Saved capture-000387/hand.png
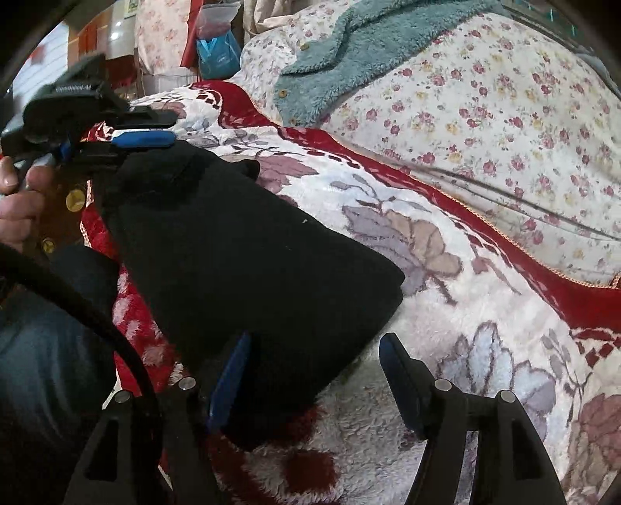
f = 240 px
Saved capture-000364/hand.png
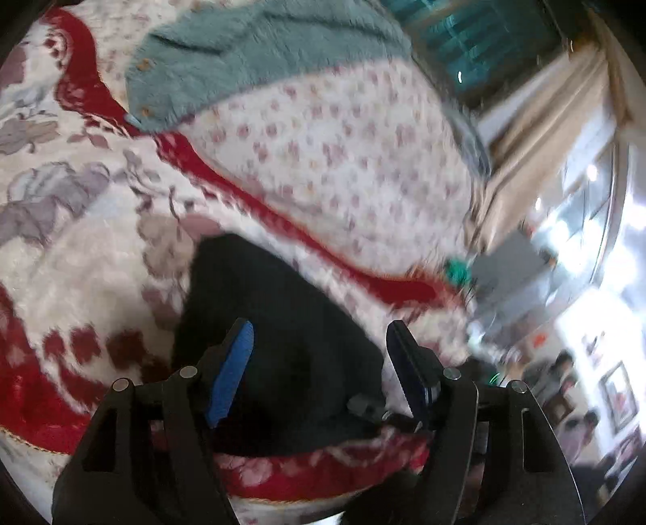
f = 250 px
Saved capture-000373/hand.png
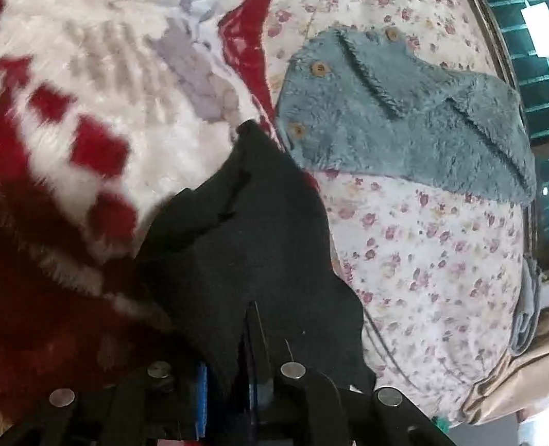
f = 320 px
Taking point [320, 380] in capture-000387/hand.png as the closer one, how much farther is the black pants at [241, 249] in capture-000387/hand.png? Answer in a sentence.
It's 2.7 centimetres deeper.

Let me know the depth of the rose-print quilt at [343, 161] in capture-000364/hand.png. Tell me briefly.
Estimated at 56.4 centimetres.

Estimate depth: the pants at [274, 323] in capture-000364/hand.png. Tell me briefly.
Somewhere near 20.6 centimetres.

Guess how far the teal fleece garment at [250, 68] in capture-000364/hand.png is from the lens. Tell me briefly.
About 38.0 centimetres.

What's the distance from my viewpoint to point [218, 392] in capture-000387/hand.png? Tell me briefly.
Close to 7.1 centimetres.

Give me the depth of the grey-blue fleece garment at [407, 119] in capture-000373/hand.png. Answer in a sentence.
I'd estimate 54.6 centimetres.

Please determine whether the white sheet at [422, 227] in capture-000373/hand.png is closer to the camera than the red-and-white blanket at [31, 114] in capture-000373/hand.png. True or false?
False

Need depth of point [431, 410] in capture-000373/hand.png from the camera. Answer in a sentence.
It's about 79.4 centimetres away.

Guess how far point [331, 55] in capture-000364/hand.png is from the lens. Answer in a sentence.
I'd say 42.2 centimetres.

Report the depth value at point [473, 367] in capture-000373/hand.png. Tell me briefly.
Estimated at 78.7 centimetres.

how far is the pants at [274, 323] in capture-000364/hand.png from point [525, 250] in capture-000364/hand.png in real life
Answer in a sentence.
They're about 133.6 centimetres apart.

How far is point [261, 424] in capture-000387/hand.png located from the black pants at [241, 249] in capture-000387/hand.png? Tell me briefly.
Just about 9.6 centimetres.

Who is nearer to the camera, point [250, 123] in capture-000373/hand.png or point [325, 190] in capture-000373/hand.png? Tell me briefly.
Point [250, 123] in capture-000373/hand.png, by the look of it.

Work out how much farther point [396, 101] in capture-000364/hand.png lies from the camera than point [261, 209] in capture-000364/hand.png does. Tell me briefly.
8.9 centimetres more distance.

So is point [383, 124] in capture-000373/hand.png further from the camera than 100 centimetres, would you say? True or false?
False

